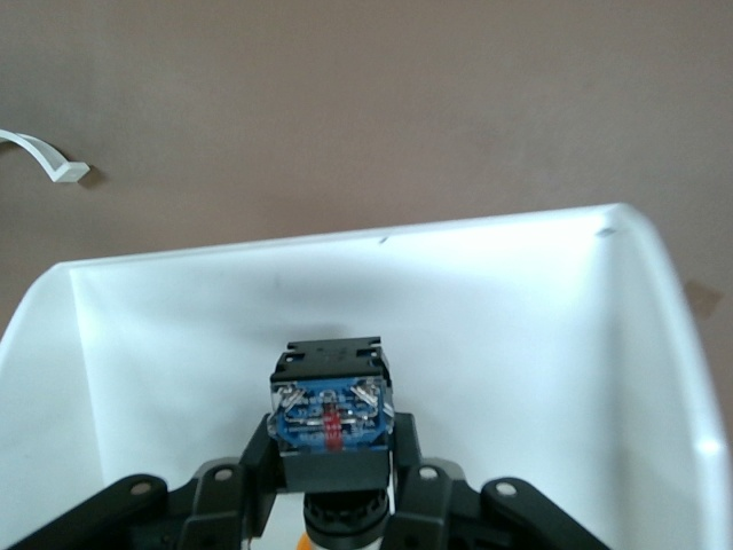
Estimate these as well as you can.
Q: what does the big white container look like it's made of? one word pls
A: plastic
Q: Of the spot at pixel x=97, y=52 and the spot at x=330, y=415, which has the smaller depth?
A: the spot at x=330, y=415
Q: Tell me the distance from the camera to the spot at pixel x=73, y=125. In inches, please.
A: roughly 17.2 in
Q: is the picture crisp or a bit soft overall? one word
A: soft
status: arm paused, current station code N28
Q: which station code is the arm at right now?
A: the arm is at station code N28.
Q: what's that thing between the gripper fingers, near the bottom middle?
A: it's a small electrical part with a clear casing, blue and red inside and a black top, like a relay.
